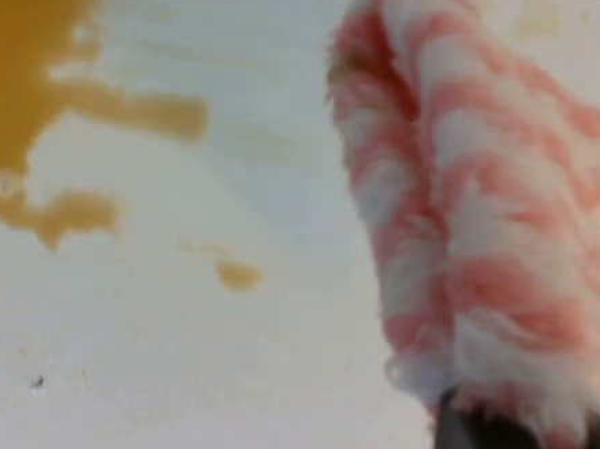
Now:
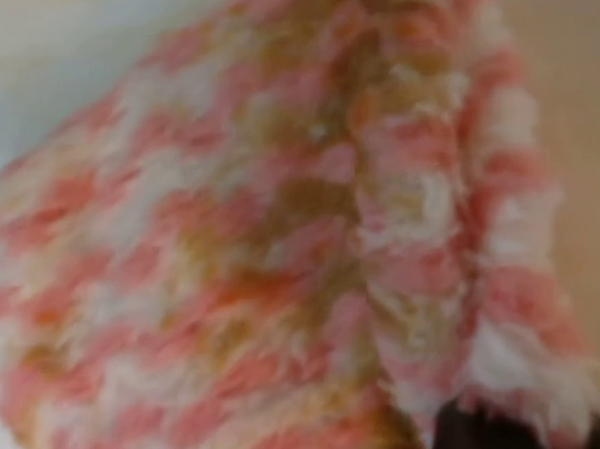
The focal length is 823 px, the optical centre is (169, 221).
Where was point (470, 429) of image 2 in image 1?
on the gripper
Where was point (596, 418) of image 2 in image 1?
on the gripper
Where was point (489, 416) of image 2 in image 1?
on the gripper
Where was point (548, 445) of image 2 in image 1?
on the gripper
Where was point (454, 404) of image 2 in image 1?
on the gripper
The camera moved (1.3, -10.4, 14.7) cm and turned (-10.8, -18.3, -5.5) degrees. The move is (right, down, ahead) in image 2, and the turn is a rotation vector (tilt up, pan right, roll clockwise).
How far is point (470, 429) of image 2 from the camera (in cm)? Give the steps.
Match in image 1: it moves with the camera, so can't triangulate
Estimated depth ≈ 10.2 cm
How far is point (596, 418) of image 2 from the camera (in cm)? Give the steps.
Match in image 1: it moves with the camera, so can't triangulate
Estimated depth ≈ 10.3 cm
